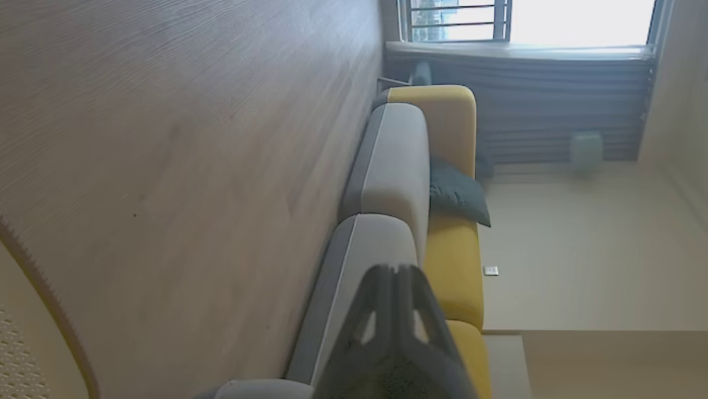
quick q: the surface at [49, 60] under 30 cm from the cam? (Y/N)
N
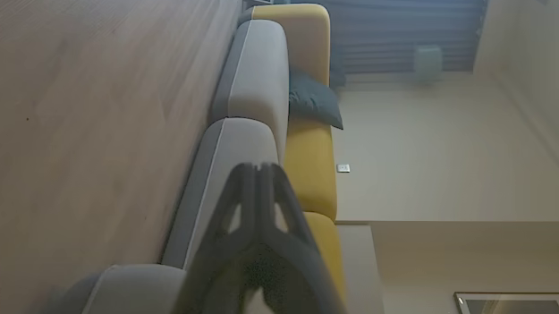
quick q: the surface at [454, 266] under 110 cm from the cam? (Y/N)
N
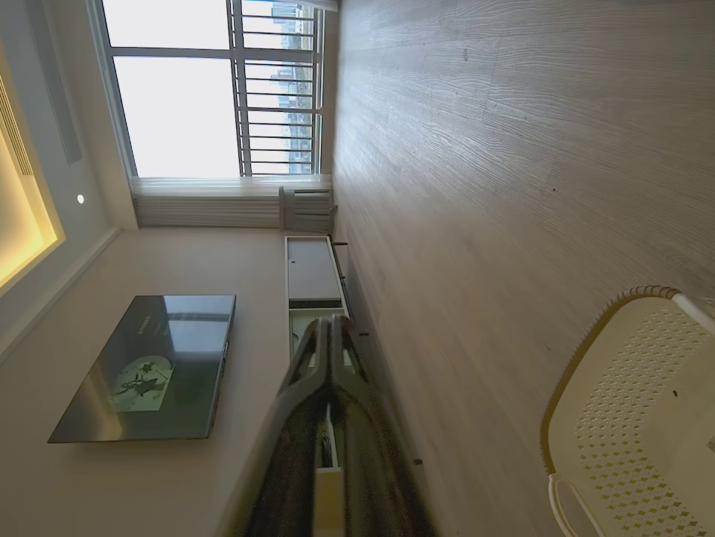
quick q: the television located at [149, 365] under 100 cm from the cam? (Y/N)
N
